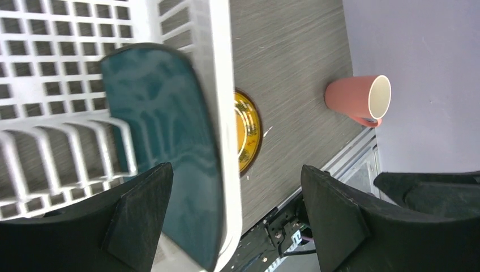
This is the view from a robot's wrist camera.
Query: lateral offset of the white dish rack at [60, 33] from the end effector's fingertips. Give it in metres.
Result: Left 0.180 m
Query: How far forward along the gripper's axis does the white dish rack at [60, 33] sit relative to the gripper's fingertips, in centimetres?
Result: Approx. 15.8 cm
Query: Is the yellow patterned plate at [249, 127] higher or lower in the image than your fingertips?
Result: Higher
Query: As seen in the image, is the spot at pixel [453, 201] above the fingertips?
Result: No
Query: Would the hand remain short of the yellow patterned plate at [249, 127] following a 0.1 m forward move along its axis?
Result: Yes
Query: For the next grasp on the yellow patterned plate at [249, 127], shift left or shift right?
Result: Right
